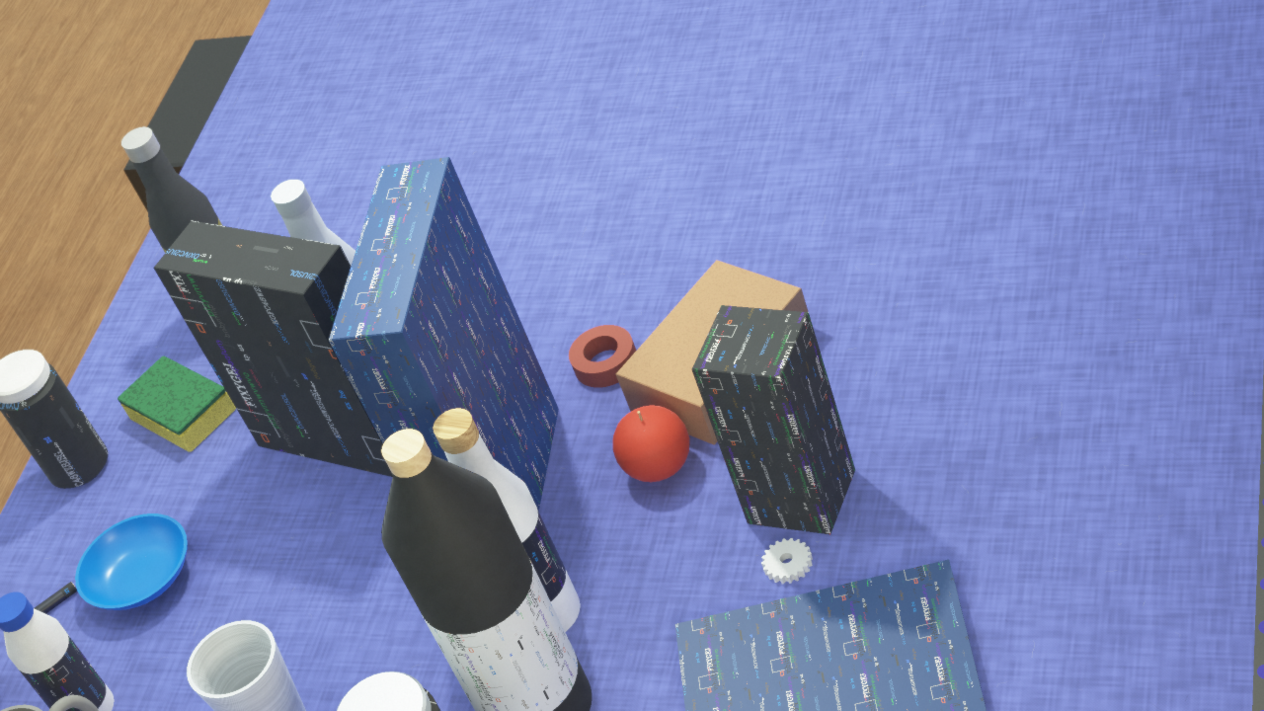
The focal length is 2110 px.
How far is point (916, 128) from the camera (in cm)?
200.0
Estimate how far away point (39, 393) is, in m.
1.889
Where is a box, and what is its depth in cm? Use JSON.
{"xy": [439, 325], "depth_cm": 160.8}
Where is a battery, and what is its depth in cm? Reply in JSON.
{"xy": [56, 598], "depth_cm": 186.0}
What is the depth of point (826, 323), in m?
1.853
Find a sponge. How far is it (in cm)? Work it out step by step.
Location: (177, 403)
Opposite edges: (158, 435), (194, 371)
Apparent size = sqrt((194 - 158)**2 + (435 - 371)**2) = 73 px
Actual size ~ 7.0 cm
Distance = focal length * actual size / apparent size = 2110 * 7.0 / 73 = 202.3 cm
